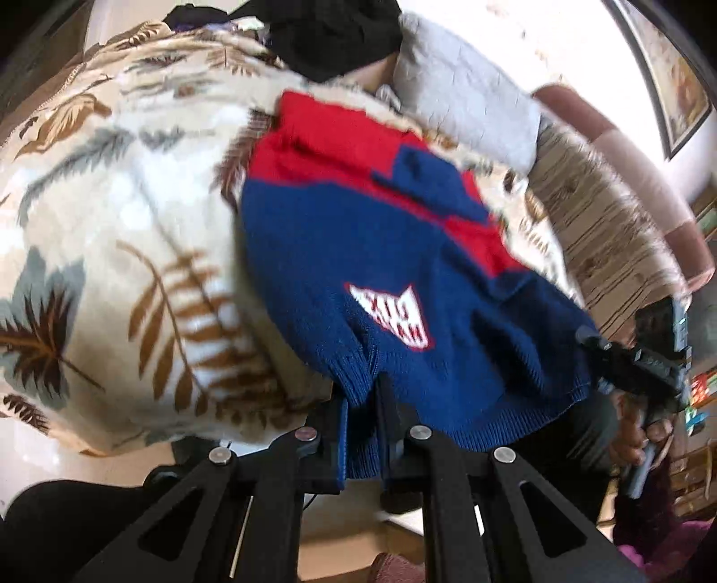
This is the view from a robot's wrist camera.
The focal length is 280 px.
Find the depth of the surface at (249, 298). Tell me briefly.
=> Maybe 6.7 inches.
Quick one: depth of the surface at (373, 164)? Tell me briefly.
=> Somewhere near 11.9 inches.
Identify whichever of the surface at (415, 158) and the surface at (282, 202) lies farther from the camera. Tell me briefly.
=> My answer is the surface at (415, 158).
Please determine how far apart the surface at (468, 199) and the surface at (415, 158) are. Tell me briefly.
=> It comes to 4.2 inches.
Camera-to-surface at (468, 199) range? Tell me briefly.
=> It's 15.0 inches away.
Checking: how far is the surface at (181, 428) from my camera right now? Tell me briefly.
=> Somewhere near 7.9 inches.
At what distance from the camera does the surface at (282, 204) appear? Tell me briefly.
=> 8.0 inches.
